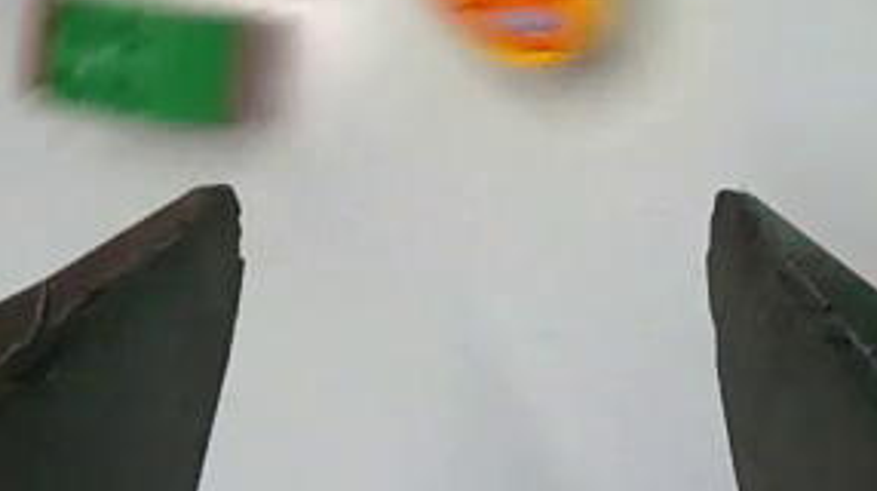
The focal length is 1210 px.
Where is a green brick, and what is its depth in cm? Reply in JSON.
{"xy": [114, 56], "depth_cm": 32.3}
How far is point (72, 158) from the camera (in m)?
0.36
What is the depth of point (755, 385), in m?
0.12
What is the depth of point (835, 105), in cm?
32.7
